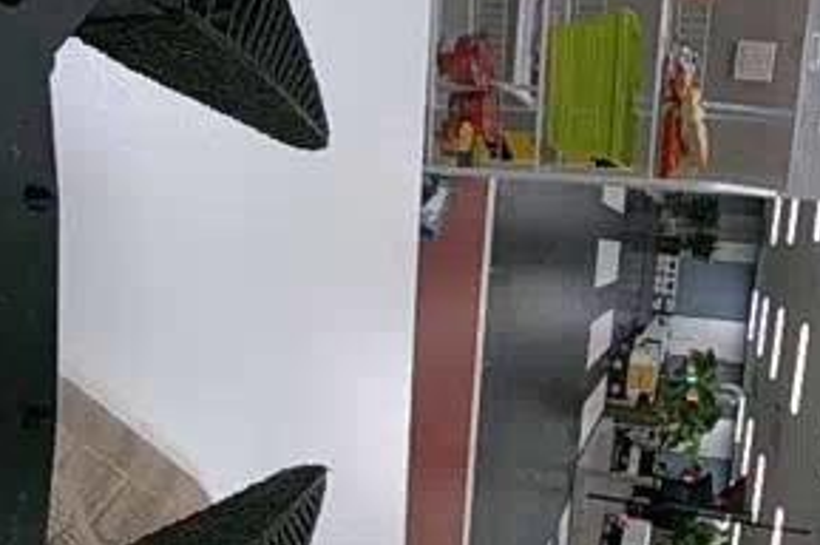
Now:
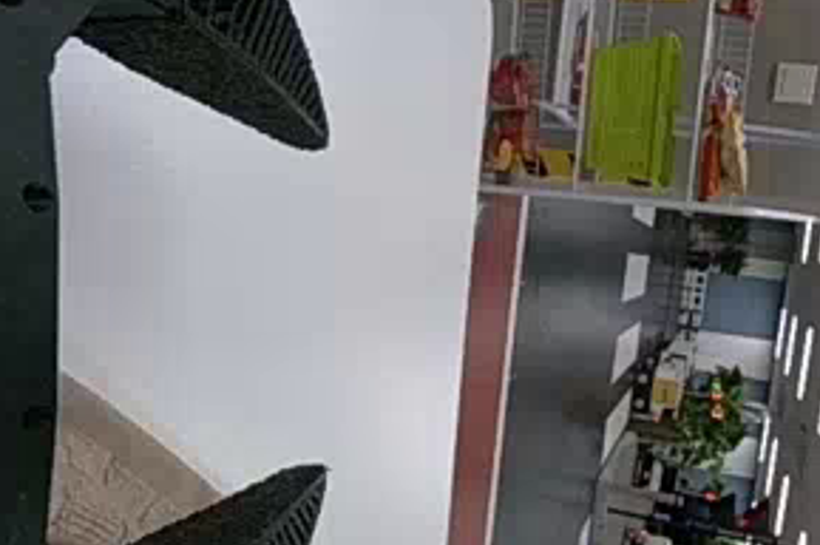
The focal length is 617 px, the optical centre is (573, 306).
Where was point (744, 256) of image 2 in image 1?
[715, 240]
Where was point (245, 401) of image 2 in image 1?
[170, 356]
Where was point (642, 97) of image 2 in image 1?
[601, 75]
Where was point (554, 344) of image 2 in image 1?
[527, 333]
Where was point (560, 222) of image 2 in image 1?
[527, 207]
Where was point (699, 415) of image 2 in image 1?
[675, 399]
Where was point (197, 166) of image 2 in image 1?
[100, 107]
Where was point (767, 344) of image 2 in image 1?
[740, 327]
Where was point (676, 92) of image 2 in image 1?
[635, 69]
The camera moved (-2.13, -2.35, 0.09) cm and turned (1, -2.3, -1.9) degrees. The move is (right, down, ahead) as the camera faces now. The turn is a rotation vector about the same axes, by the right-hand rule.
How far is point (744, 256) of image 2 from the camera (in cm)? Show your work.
Same point in image 1: (715, 240)
Lens distortion: small
Corrected for the turn = (715, 240) rotated by (-1, 2.3, 1.9) degrees = (743, 255)
Disparity in x = 743 - 744 = -1 px, too small to triangulate
Estimated depth ~ 1237.3 cm
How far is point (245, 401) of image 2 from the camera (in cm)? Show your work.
Same point in image 1: (170, 356)
Lens distortion: small
Corrected for the turn = (170, 356) rotated by (-1, 2.3, 1.9) degrees = (202, 353)
Disparity in y = 353 - 401 = -48 px
Pixels from centre = 353 - 306 = 47 px
Depth = (focal length * move down - pixels from centre * move ahead) / disparity = (617 * (-2.35) - 47 * 0.09) / (-48) = (-1449.95 - 4.23) / (-48) = -1454.18 / (-48) = 30.3 cm
